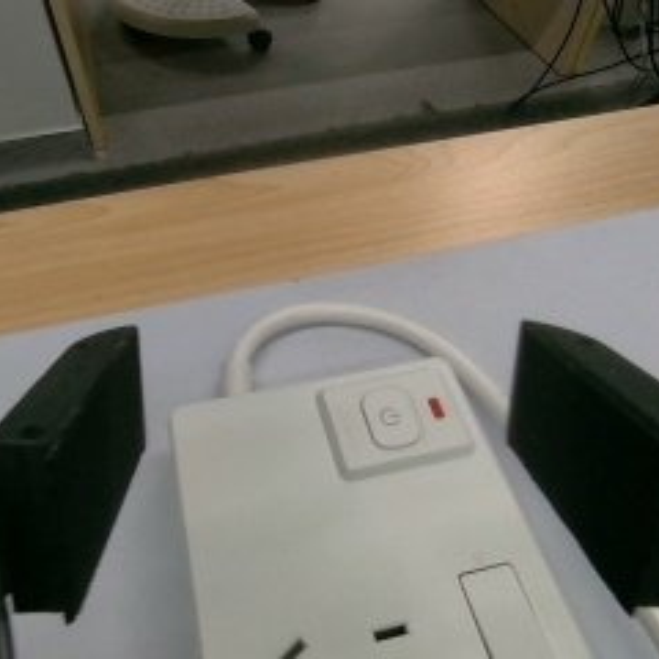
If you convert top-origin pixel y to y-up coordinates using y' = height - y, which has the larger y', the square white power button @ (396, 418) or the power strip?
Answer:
The square white power button.
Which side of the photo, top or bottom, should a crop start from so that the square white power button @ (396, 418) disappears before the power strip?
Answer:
Top.
